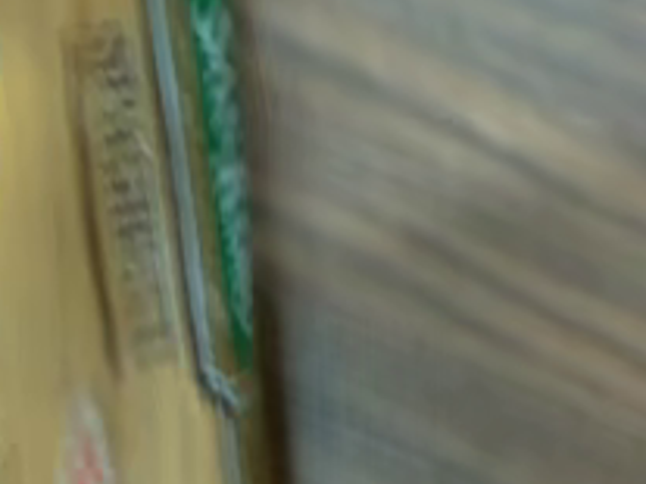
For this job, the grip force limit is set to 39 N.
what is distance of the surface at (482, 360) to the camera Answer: 209 millimetres.
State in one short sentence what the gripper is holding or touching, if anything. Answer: No gripper fingers can be made out, so nothing is seen being held or touched.
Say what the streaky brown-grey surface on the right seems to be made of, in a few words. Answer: Wood or wood-look material
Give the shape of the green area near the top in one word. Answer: Strip
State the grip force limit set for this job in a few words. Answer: 39 N
